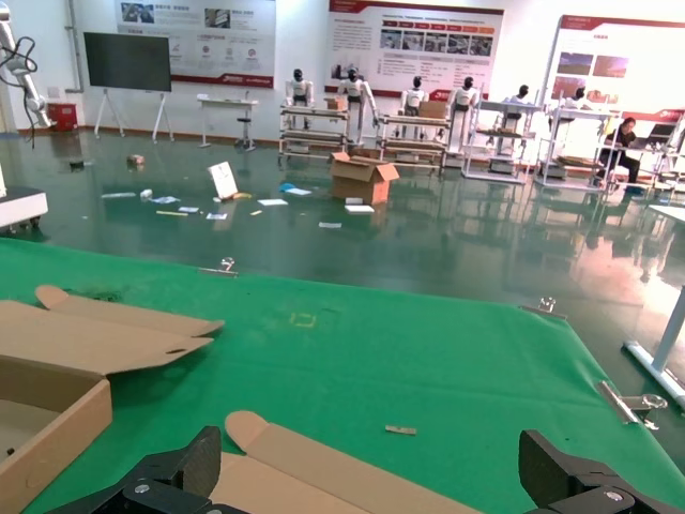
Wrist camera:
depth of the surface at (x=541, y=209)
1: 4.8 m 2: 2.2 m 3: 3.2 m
1
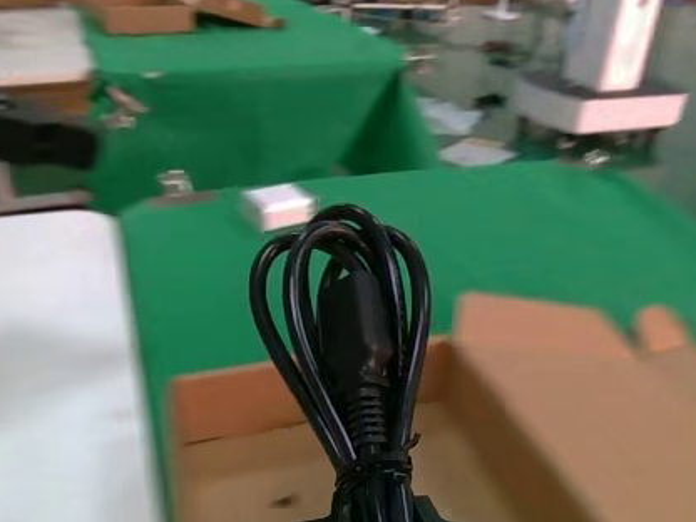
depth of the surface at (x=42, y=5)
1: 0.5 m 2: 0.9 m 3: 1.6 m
3
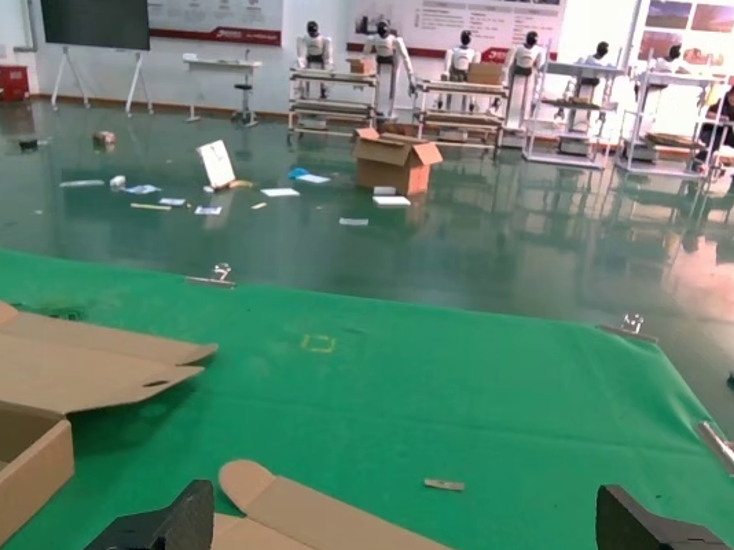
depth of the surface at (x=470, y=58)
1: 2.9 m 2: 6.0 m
2
